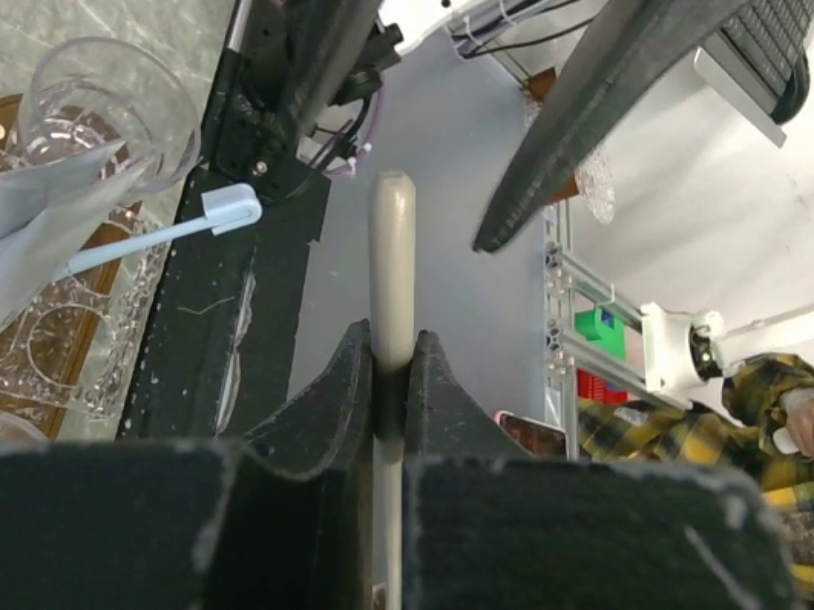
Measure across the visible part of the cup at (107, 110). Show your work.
Physical size ≈ 12.5 cm
Endpoints: (29, 87), (199, 139)
Apparent size = √((199 - 29)² + (139 - 87)²) = 178 px
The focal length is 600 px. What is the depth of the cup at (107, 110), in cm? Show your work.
Distance from the camera = focal length × physical size / apparent size = 600 × 12.5 / 178 = 42.1 cm
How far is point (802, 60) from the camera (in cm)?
78.2
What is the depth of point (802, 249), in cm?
149.8
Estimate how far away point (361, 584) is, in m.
0.07
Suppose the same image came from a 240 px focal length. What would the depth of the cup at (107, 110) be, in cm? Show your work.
Distance from the camera = focal length × physical size / apparent size = 240 × 12.5 / 178 = 16.9 cm
